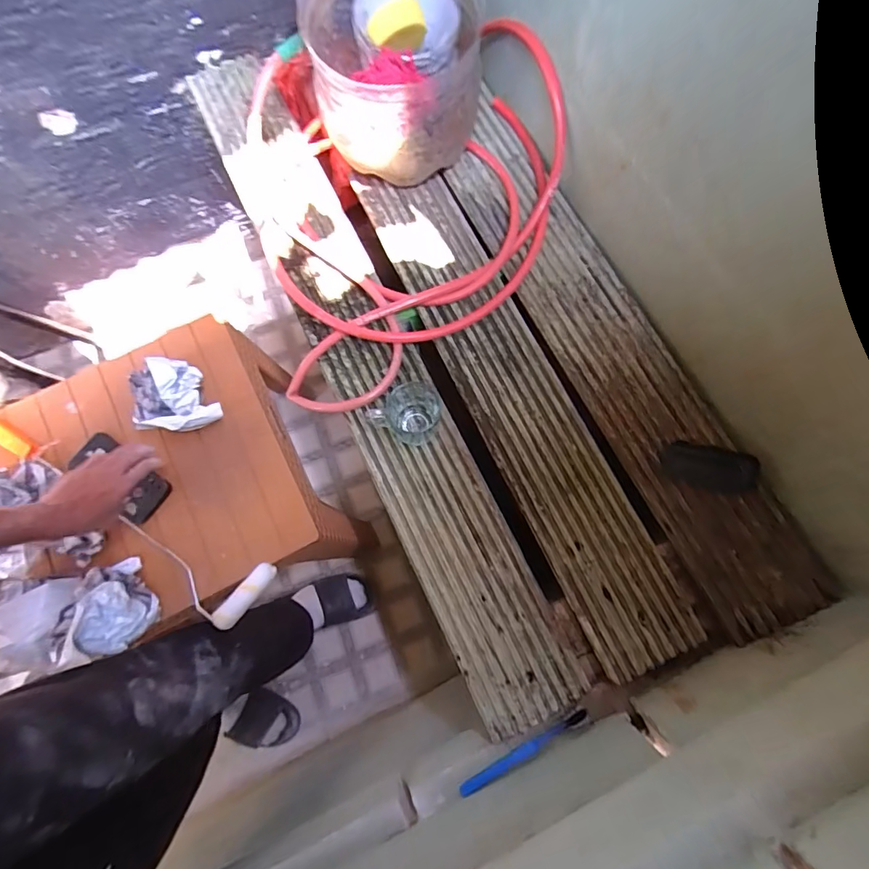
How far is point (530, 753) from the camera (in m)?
0.568
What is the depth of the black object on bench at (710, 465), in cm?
61.2
